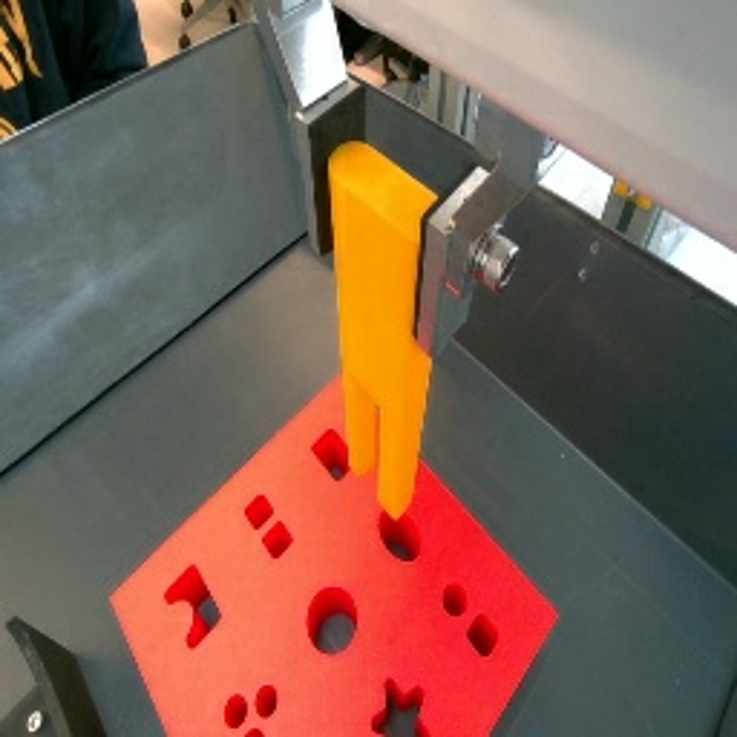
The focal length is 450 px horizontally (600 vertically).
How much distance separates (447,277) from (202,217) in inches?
18.75

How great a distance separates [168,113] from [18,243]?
0.612 feet

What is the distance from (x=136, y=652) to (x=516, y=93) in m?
0.339

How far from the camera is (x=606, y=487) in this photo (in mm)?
402

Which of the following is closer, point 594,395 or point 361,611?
point 361,611

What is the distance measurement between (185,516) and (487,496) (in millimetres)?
272

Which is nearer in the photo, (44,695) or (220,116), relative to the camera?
(44,695)

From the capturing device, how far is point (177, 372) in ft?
1.584

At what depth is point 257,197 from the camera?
1.821 feet

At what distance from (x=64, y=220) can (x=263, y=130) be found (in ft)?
0.776

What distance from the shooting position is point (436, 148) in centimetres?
43.1

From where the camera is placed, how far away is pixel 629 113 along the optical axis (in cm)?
6.2

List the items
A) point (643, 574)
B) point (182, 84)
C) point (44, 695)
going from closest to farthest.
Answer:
point (44, 695), point (643, 574), point (182, 84)

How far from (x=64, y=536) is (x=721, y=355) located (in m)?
0.528

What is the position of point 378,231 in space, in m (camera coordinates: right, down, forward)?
(0.005, -0.028, 0.125)

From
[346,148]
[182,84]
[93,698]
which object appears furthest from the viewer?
[182,84]

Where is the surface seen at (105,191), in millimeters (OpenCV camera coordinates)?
(-273, -142, 476)

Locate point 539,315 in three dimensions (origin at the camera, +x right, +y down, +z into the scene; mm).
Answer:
(159, -35, 398)

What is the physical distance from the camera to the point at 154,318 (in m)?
0.495

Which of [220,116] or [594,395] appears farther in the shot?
[220,116]

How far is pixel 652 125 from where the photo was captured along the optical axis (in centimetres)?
6.1

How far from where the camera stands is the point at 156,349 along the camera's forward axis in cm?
49.6

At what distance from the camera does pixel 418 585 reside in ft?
1.043
